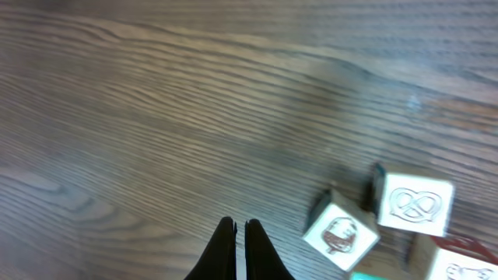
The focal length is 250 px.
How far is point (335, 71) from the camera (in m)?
0.161
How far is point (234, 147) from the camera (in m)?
0.187
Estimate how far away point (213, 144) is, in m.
0.191
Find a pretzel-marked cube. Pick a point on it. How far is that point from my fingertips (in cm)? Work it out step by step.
Where the fingertips would meet: at (246, 231), depth ≈ 9.5 cm
Pretzel-marked cube: at (412, 203), depth ≈ 12.8 cm
Ahead = object depth - fingertip depth = 12.8 - 9.5 = 3.3 cm
Right of the fingertips ≈ 8.5 cm
Down from the fingertips ≈ -0.2 cm
Total distance = sqrt(ahead^2 + right^2 + down^2) = sqrt(3.3^2 + 8.5^2 + (-0.2)^2) = 9.1 cm
